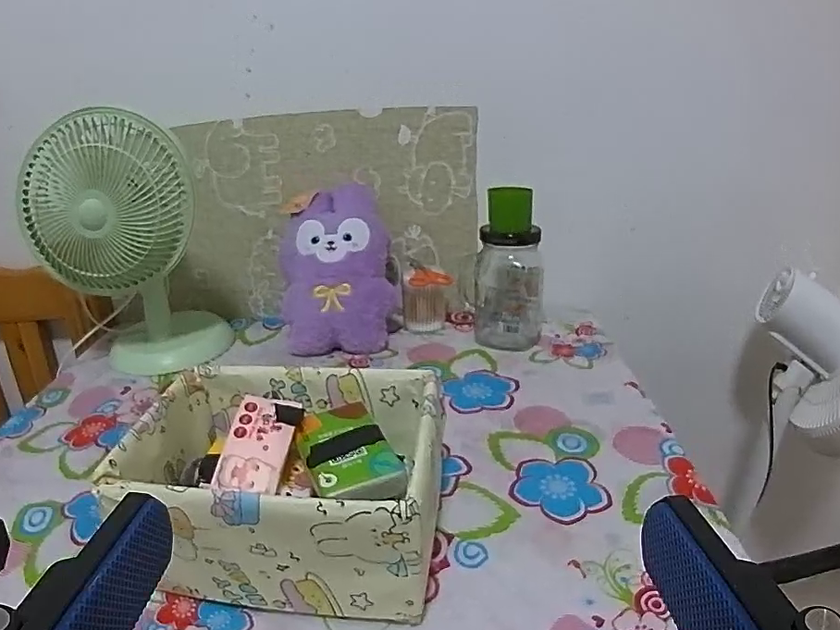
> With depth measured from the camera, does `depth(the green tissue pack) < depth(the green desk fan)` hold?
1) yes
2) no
1)
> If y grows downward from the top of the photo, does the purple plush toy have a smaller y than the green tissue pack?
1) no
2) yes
2)
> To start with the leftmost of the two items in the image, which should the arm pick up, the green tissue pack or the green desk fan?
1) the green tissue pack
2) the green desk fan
2)
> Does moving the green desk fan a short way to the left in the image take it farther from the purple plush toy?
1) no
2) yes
2)
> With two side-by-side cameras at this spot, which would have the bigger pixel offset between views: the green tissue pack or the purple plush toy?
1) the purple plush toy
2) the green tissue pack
2)
